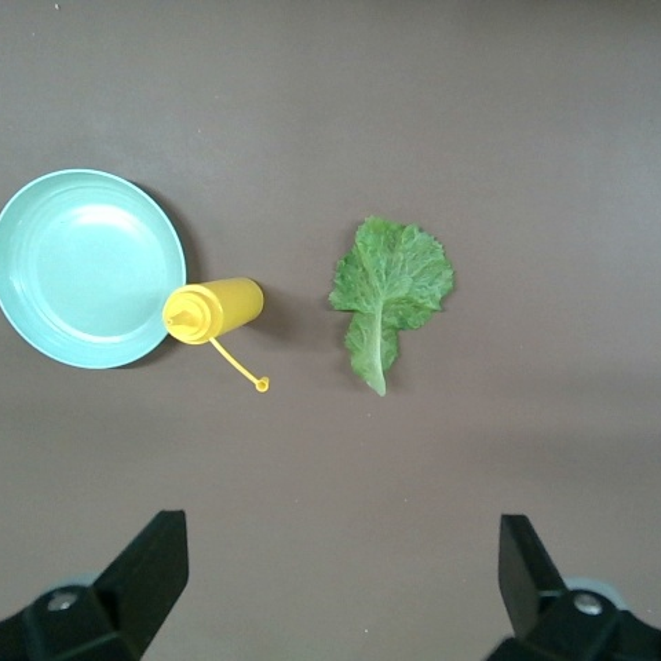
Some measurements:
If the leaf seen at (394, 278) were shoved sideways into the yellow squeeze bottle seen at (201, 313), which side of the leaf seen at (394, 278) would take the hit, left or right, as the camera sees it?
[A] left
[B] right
A
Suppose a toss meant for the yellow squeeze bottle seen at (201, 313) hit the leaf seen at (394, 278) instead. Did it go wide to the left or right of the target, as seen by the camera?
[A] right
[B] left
A
